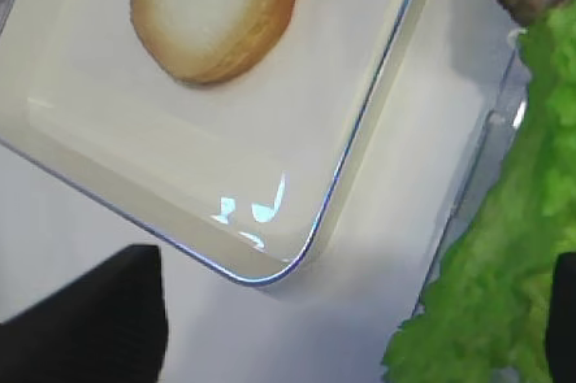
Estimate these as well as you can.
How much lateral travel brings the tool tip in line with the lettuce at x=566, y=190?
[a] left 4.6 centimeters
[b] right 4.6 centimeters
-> b
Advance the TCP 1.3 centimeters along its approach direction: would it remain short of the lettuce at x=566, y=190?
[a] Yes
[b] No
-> a
